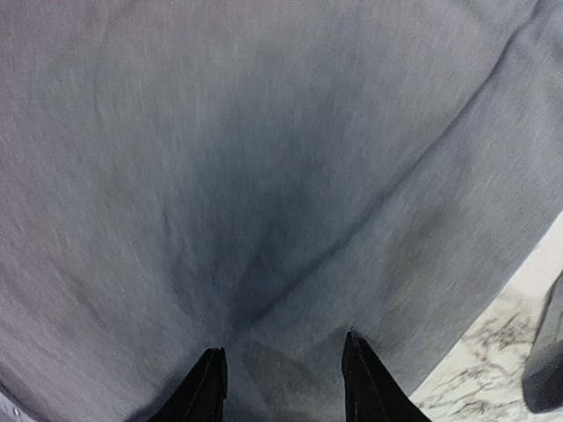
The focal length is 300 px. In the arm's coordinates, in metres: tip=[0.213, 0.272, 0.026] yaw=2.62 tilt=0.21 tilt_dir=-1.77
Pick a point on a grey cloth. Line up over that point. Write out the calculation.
Grey cloth: pixel (257, 179)
Going straight down, the gripper lands at: (279, 338)
Error right in the image ~ -0.006 m
Error up in the image ~ 0.059 m
Image right, in the arm's axes = (cos(yaw), sin(yaw)) = (cos(2.62), sin(2.62)) = (-0.867, 0.498)
Image up, in the arm's axes = (-sin(yaw), cos(yaw)) = (-0.498, -0.867)
Move = error right * image right + error up * image up = -0.006 * (-0.867, 0.498) + 0.059 * (-0.498, -0.867) = (-0.024, -0.054) m
New position = tip + move = (0.213, 0.272) + (-0.024, -0.054) = (0.189, 0.218) m
Distance to move = sqrt((-0.024)**2 + (-0.054)**2) = 0.059 m
Lined up before the move (within 0.02 m)? 0.059 >= 0.02, so no
